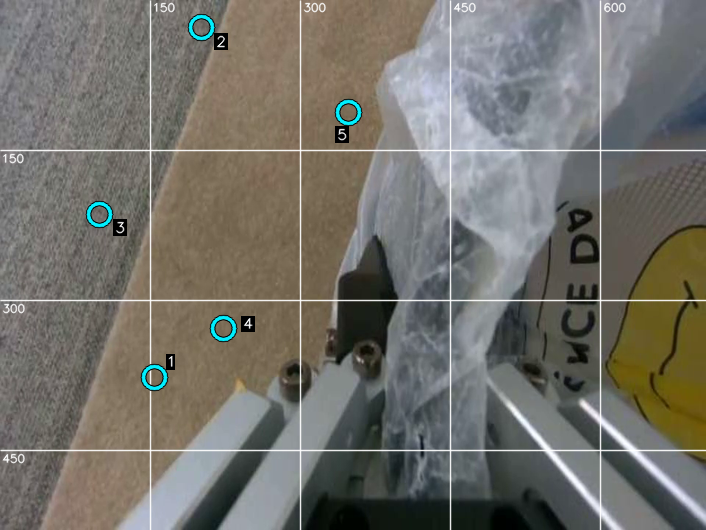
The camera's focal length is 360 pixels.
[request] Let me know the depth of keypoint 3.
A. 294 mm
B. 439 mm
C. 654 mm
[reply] B. 439 mm
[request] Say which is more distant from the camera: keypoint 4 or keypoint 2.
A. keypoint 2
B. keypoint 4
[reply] A. keypoint 2
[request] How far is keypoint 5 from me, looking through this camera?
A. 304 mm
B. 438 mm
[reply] B. 438 mm
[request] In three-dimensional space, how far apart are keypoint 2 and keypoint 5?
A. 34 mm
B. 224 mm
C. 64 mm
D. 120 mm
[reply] B. 224 mm
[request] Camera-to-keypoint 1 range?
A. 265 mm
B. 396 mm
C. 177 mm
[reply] B. 396 mm
